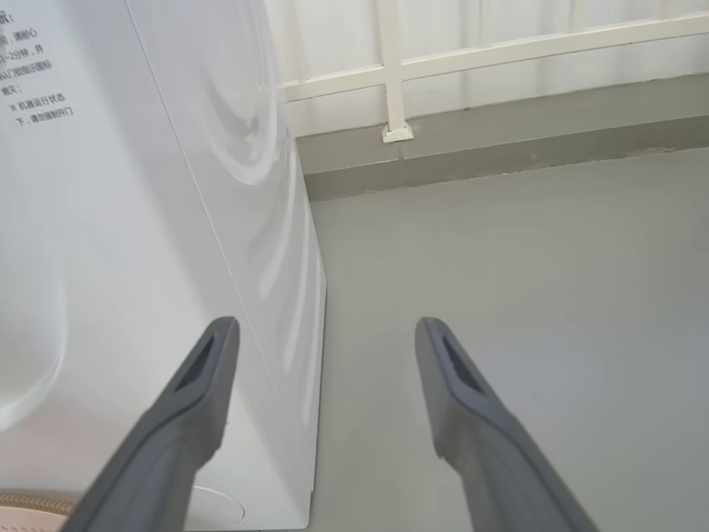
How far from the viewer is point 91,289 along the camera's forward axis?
242mm

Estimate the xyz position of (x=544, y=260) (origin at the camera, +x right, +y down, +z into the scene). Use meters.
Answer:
(0.292, -0.009, 0.726)

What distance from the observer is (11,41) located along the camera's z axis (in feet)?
0.540

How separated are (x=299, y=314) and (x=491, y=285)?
33.6 cm

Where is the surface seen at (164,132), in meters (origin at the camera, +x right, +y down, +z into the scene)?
(-0.100, -0.071, 0.228)

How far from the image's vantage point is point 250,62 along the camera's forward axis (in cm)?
41.2

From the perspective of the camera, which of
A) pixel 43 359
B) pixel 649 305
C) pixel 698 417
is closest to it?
pixel 43 359

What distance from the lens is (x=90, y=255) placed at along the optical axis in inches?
9.00

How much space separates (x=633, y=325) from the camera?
23.69 inches

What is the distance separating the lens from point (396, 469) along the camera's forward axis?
1.626 feet

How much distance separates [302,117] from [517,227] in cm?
50.8

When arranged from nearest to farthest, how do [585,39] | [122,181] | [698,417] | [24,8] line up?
[24,8] < [122,181] < [698,417] < [585,39]

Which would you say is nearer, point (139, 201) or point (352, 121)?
point (139, 201)

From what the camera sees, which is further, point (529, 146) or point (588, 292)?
point (529, 146)

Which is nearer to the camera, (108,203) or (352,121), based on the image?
(108,203)

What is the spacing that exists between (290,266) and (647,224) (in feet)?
1.979

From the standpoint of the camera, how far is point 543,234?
772 mm

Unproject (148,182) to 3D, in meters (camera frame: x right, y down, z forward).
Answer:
(-0.100, -0.041, 0.208)

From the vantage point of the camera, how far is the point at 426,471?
490 mm

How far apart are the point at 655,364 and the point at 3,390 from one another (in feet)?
2.187

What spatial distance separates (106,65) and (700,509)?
57.2 cm

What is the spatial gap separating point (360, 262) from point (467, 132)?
402 millimetres

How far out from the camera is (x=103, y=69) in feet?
0.591
